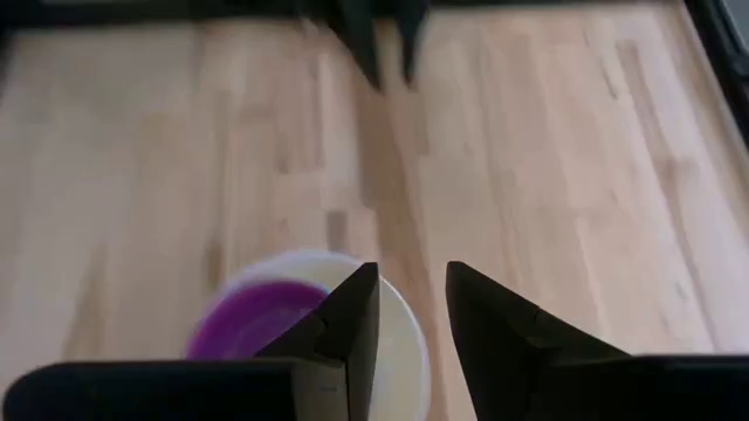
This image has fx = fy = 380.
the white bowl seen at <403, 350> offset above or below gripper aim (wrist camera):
down: 4.7 in
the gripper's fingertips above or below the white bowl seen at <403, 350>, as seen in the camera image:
above
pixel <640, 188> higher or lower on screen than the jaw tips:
higher
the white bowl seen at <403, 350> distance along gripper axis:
4.2 in
